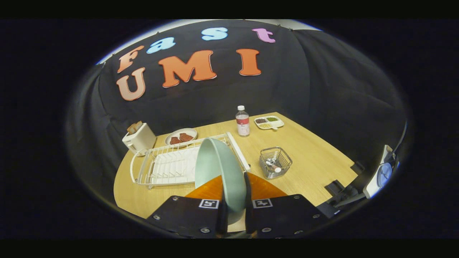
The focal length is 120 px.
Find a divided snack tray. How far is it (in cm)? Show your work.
Position in the image: (269, 122)
Edges: (254, 122), (284, 123)
Span in the image = sqrt((284 - 254)**2 + (123 - 122)**2) = 30 px
Actual span ~ 18.1 cm
Depth = focal length * actual span / span in the image = 120 * 18.1 / 30 = 72.4 cm
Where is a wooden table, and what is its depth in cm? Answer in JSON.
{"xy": [315, 157], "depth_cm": 40.7}
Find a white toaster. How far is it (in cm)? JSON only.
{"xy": [139, 139], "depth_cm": 45.9}
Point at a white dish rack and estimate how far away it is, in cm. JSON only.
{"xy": [168, 165], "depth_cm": 45.8}
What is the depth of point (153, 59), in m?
0.464
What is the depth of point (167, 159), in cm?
48.8
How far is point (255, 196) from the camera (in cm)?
8.7
